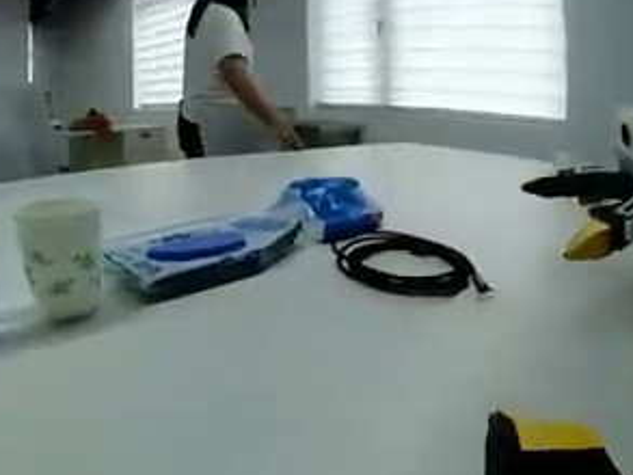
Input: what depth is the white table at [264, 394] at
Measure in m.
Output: It's roughly 0.245m from the lens.
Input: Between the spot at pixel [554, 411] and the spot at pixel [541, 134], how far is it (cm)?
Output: Around 229.8cm, point to point.
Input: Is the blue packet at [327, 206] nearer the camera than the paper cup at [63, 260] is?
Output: no
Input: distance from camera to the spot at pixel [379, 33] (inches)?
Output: The spot at pixel [379, 33] sits about 103.4in away.
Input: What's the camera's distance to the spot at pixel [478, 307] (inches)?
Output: Estimated at 14.5in.
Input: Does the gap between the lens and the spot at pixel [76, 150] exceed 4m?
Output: no
